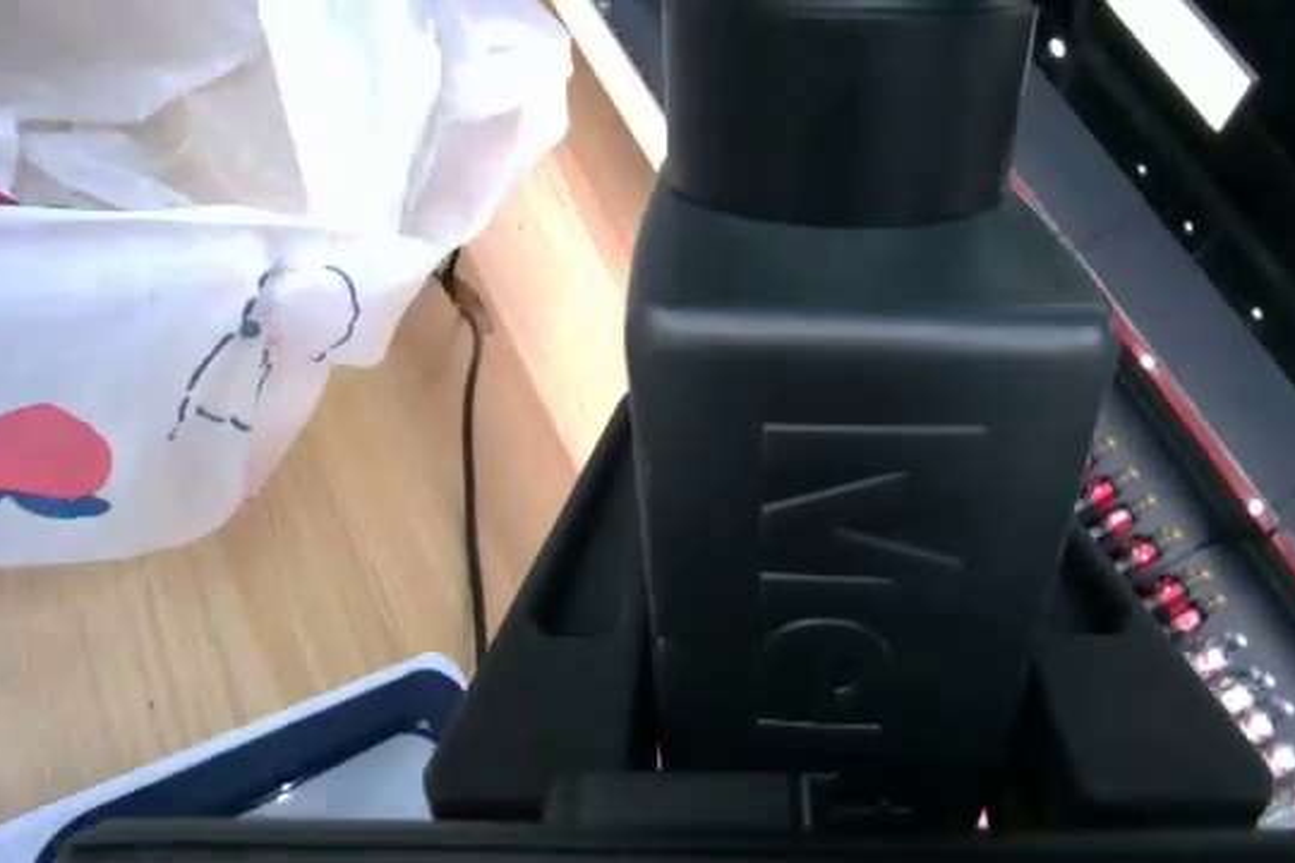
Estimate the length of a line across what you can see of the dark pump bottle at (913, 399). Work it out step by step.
Actual span ≈ 3.3 cm
Edge pixels: (631, 399), (1099, 399)
Apparent span = 1099 - 631 = 468 px
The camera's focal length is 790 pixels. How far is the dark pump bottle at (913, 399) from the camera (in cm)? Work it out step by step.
Depth = focal length × actual span / apparent span = 790 × 3.3 / 468 = 5.6 cm
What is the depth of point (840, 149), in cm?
5.9
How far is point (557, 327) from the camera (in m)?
0.545
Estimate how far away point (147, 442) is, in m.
0.166
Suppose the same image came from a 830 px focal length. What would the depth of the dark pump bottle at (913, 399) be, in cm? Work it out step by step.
Depth = focal length × actual span / apparent span = 830 × 3.3 / 468 = 5.9 cm
